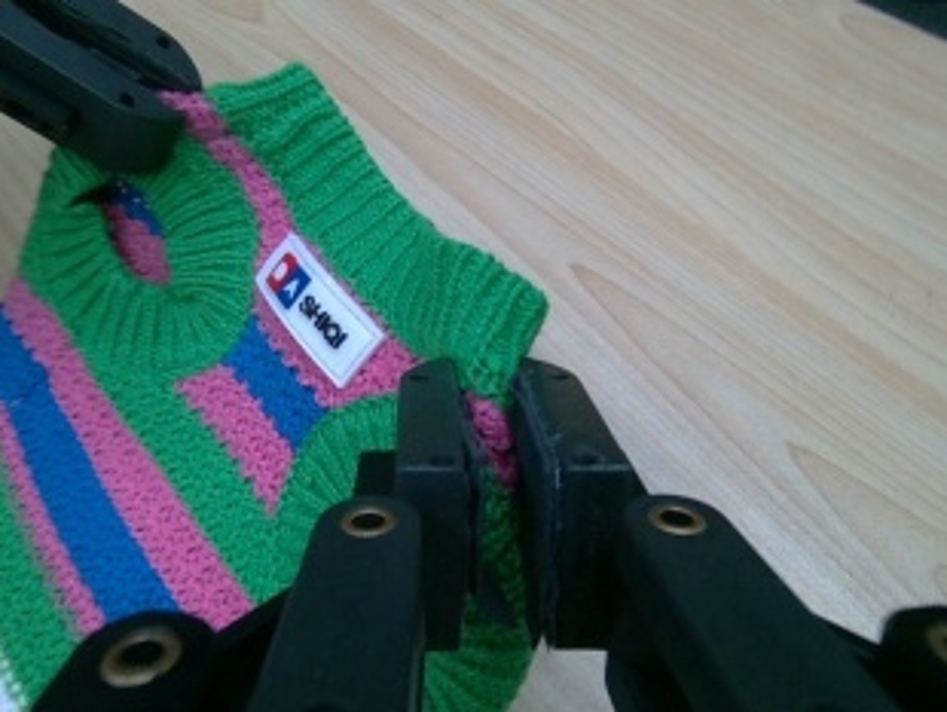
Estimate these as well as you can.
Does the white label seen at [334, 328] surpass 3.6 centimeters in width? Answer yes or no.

No.

